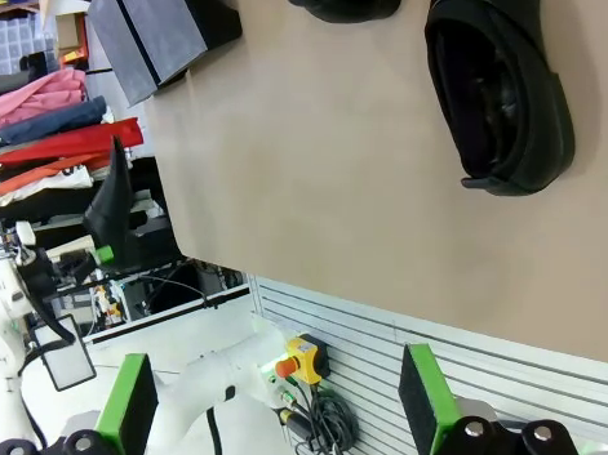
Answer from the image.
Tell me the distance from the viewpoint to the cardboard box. 5313 millimetres
